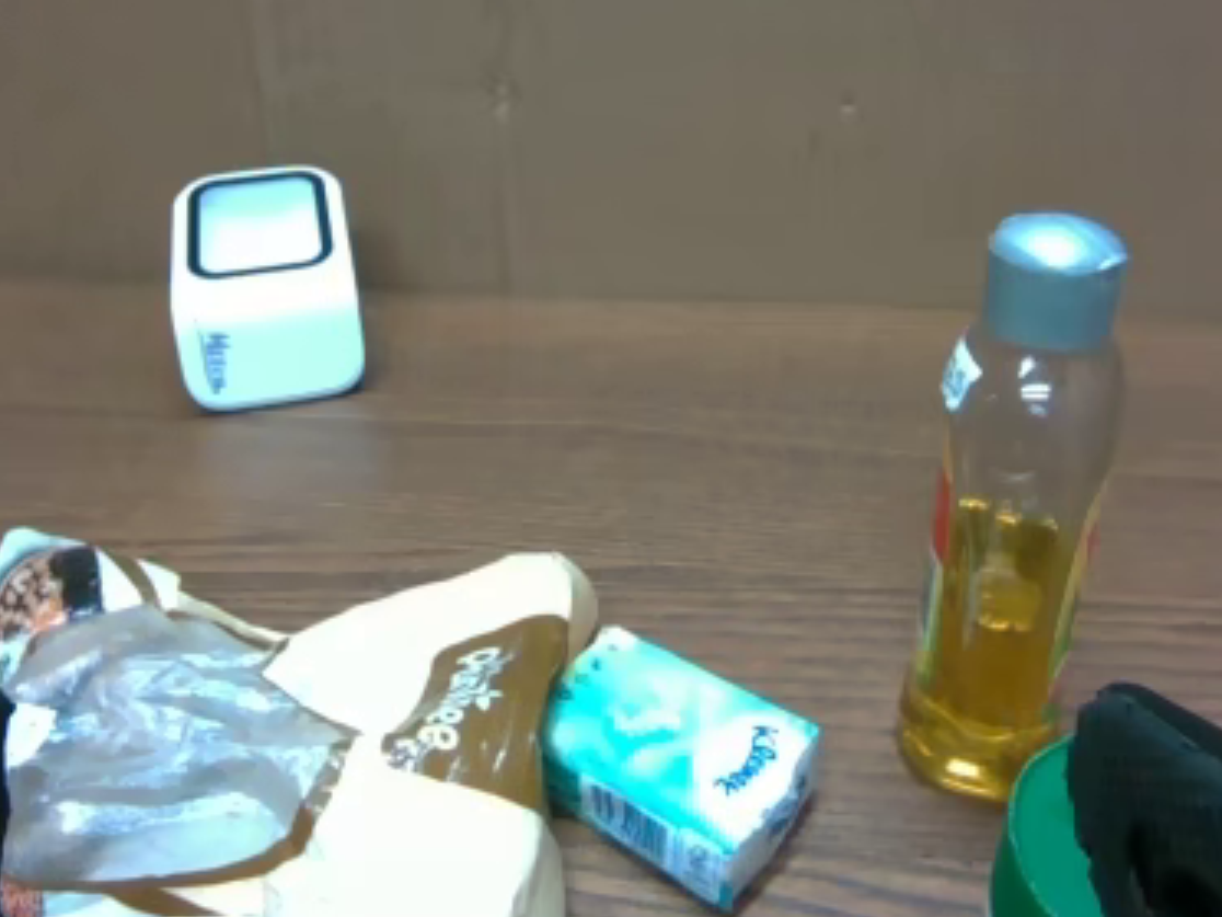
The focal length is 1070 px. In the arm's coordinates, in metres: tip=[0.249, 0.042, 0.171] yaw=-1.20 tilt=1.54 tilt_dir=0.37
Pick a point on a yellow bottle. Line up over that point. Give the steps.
Yellow bottle: at (1029, 382)
Spot straight below the gripper: below the picture
Error right in the picture: about 0.111 m
Error up in the picture: about 0.162 m
Picture right, in the arm's axes = (cos(yaw), sin(yaw)) = (cos(-1.20), sin(-1.20)) = (0.362, -0.932)
Picture up, in the arm's axes = (-sin(yaw), cos(yaw)) = (0.932, 0.362)
Move = error right * picture right + error up * picture up = 0.111 * (0.362, -0.932) + 0.162 * (0.932, 0.362) = (0.191, -0.045) m
Goal = tip + move = (0.249, 0.042) + (0.191, -0.045) = (0.440, -0.003) m
Length of the move = sqrt(0.191^2 + (-0.045)^2) = 0.196 m
Lined up already (within 0.02 m)? 0.196 >= 0.02, so no
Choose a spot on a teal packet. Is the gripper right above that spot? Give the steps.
Teal packet: at (681, 760)
Spot straight below the gripper: below the picture
Error right in the picture: about 0.024 m
Error up in the picture: about 0.142 m
Picture right, in the arm's axes = (cos(yaw), sin(yaw)) = (cos(-1.20), sin(-1.20)) = (0.362, -0.932)
Picture up, in the arm's axes = (-sin(yaw), cos(yaw)) = (0.932, 0.362)
Move = error right * picture right + error up * picture up = 0.024 * (0.362, -0.932) + 0.142 * (0.932, 0.362) = (0.141, 0.029) m
Goal = tip + move = (0.249, 0.042) + (0.141, 0.029) = (0.390, 0.071) m
Length of the move = sqrt(0.141^2 + 0.029^2) = 0.144 m
Lined up (within 0.02 m)? 0.144 >= 0.02, so no
